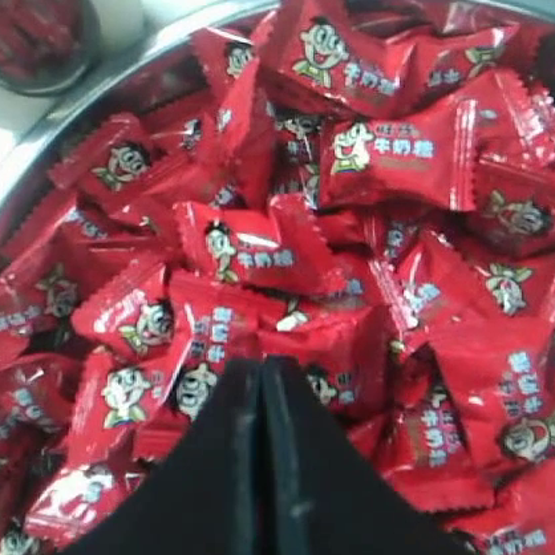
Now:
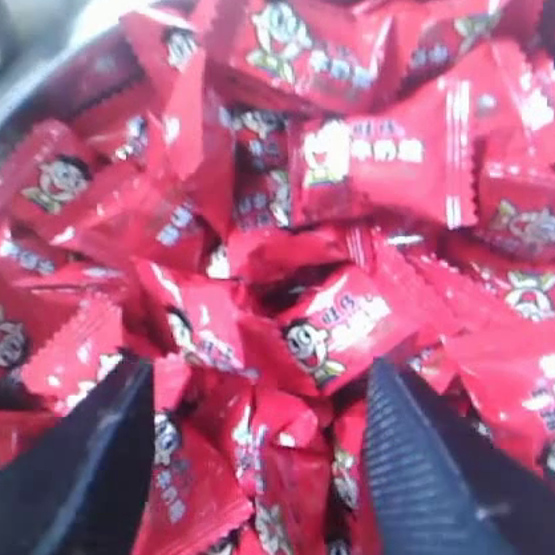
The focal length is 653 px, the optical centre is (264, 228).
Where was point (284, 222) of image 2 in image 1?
[312, 204]
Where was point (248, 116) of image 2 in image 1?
[289, 121]
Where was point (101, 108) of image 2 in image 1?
[164, 111]
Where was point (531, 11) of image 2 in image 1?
[530, 47]
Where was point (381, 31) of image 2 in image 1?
[405, 53]
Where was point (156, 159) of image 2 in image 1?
[207, 147]
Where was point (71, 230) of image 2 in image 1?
[127, 206]
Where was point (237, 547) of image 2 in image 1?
hidden
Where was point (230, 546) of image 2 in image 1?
hidden
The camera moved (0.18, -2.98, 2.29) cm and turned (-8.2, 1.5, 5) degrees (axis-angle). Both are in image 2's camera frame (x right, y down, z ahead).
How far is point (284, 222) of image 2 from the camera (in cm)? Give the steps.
Match in image 1: (312, 204)
Lens distortion: small
Without the rotation = (312, 204) rotated by (8.2, -1.5, -5) degrees = (289, 106)
Shift in y = 106 − 222 = -116 px
Pixels from centre = 106 − 228 = -122 px
Depth = (focal length × move down − pixels from centre × move ahead) / shift = (653 × (-2.98) − (-122) × 2.29) / (-116) = (-1945.94 − (-279.38)) / (-116) = -1666.56 / (-116) = 14.4 cm
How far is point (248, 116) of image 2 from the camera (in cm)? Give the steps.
Match in image 1: (289, 121)
Lens distortion: small
Without the rotation = (289, 121) rotated by (8.2, -1.5, -5) degrees = (259, 21)
Shift in y = 21 − 116 = -95 px
Pixels from centre = 21 − 228 = -207 px
Depth = (focal length × move down − pixels from centre × move ahead) / shift = (653 × (-2.98) − (-207) × 2.29) / (-95) = (-1945.94 − (-474.03)) / (-95) = -1471.91 / (-95) = 15.5 cm
